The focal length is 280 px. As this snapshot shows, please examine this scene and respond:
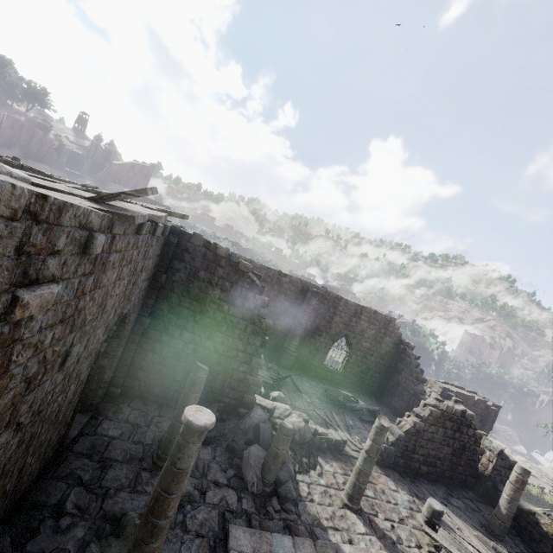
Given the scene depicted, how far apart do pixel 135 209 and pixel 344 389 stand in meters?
21.2

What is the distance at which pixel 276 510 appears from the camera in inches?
340

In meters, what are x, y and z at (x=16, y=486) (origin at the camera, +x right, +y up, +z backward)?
(-5.31, -4.29, -5.66)

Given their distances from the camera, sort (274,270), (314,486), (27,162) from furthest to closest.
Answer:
(27,162)
(274,270)
(314,486)

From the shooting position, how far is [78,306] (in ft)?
16.9

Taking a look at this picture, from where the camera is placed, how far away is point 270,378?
1783 centimetres

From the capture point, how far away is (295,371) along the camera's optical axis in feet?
71.3

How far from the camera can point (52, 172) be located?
60.0 m

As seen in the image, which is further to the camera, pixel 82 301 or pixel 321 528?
pixel 321 528

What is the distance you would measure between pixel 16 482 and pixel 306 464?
30.1 ft

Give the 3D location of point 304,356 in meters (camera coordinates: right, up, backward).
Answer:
(2.29, -6.51, -22.53)

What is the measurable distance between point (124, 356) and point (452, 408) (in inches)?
599

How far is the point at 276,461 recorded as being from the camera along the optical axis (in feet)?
30.0

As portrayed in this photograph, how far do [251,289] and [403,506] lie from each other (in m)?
10.8

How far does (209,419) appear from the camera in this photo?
5.16 meters

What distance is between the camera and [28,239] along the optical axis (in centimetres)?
307

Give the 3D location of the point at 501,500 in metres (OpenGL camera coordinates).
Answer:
(9.38, -9.34, -11.52)

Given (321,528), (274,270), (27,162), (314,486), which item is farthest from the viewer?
(27,162)

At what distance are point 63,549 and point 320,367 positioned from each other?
18.9 metres

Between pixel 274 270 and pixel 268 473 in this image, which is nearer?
pixel 268 473

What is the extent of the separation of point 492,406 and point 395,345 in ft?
38.0

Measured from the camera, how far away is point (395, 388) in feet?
74.7

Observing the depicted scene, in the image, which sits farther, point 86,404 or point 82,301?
point 86,404
